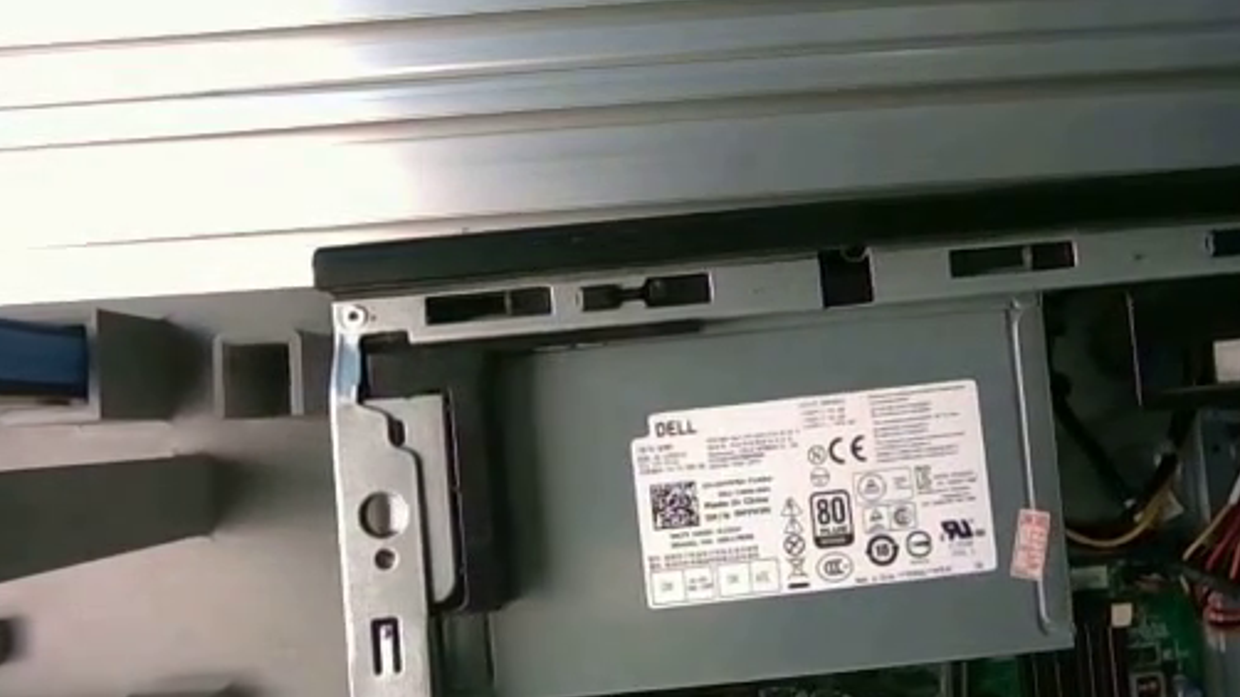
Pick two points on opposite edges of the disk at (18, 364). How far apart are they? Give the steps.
Actual span ~ 2.3 cm
Opposite edges: (16, 395), (21, 321)
Span in the image = sqrt((21 - 16)**2 + (395 - 321)**2) = 74 px
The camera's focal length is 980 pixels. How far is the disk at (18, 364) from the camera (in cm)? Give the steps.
Depth = focal length * actual span / span in the image = 980 * 2.3 / 74 = 30.5 cm
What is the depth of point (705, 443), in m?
0.215
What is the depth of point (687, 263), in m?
0.207
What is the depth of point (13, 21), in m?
0.377
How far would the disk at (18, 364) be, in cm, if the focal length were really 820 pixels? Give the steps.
Depth = focal length * actual span / span in the image = 820 * 2.3 / 74 = 25.5 cm
